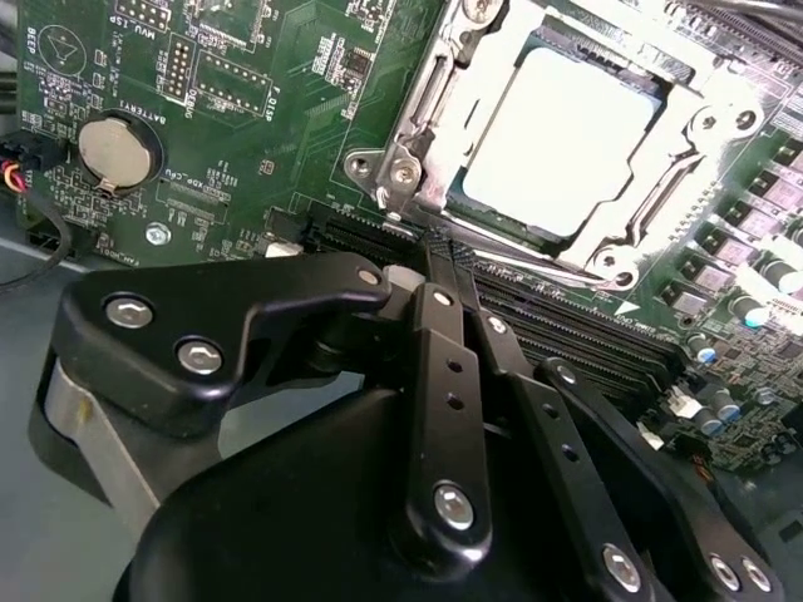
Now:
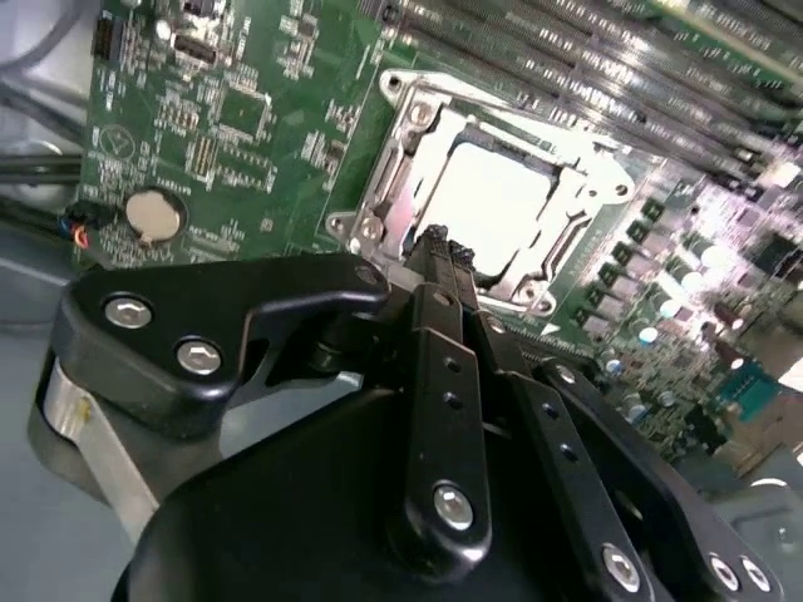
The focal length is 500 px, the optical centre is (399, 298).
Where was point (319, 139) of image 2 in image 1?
[337, 45]
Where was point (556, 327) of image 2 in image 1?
[635, 306]
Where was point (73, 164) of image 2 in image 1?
[6, 85]
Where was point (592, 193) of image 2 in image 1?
[708, 124]
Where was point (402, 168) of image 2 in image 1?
[450, 85]
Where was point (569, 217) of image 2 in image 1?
[671, 158]
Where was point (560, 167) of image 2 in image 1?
[669, 85]
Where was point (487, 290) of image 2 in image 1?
[554, 256]
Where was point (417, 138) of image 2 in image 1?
[473, 41]
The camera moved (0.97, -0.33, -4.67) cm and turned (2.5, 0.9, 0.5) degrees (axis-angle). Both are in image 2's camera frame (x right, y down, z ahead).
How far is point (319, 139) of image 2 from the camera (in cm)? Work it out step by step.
Same point in image 1: (337, 45)
Lens distortion: small
Without the rotation = (337, 45) rotated by (-2.5, -0.9, -0.5) degrees = (328, 72)
Parallax in y = 72 - 139 = -67 px
Pixels from centre = 72 - 298 = -226 px
Depth = (focal length · move down - pixels from centre · move ahead) / parallax = (500 · (-0.33) - (-226) · (-4.67)) / (-67) = (-165 - 1055.42) / (-67) = -1220.42 / (-67) = 18.2 cm
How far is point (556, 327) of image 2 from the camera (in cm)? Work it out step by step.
Same point in image 1: (635, 306)
Lens distortion: small
Without the rotation = (635, 306) rotated by (-2.5, -0.9, -0.5) degrees = (626, 326)
Parallax in x = 626 - 556 = 70 px
Pixels from centre = 626 - 399 = 227 px
Depth = (focal length · move right - pixels from centre · move ahead) / parallax = (500 · 0.97 - 227 · (-4.67)) / 70 = (485 - (-1060.09)) / 70 = 1545.09 / 70 = 22.1 cm
